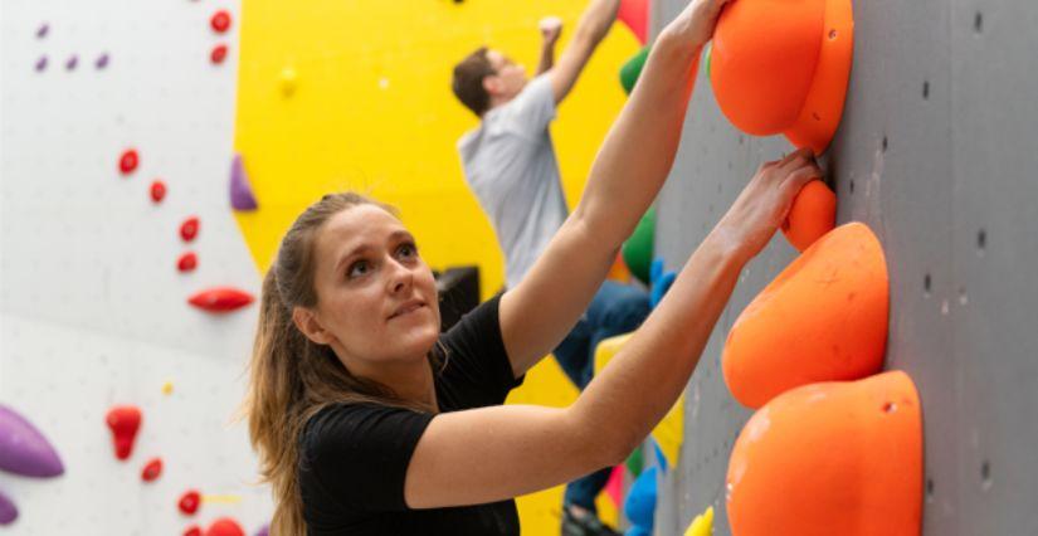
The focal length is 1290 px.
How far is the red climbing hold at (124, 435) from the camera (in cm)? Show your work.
Endpoints: (124, 404), (124, 460)
Real size: about 14.2 cm
Size in the image = 460 - 404 = 56 px
Depth = focal length * real size / size in the image = 1290 * 14.2 / 56 = 327.1 cm
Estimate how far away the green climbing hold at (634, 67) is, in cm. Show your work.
Endpoints: (648, 46), (625, 94)
Real size: about 11.7 cm
Size in the image = sqrt((648 - 625)^2 + (94 - 46)^2) = 53 px
Depth = focal length * real size / size in the image = 1290 * 11.7 / 53 = 284.8 cm
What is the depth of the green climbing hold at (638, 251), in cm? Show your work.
Endpoints: (653, 207), (645, 285)
Real size: about 17.8 cm
Size in the image = sqrt((653 - 645)^2 + (285 - 207)^2) = 78 px
Depth = focal length * real size / size in the image = 1290 * 17.8 / 78 = 294.4 cm
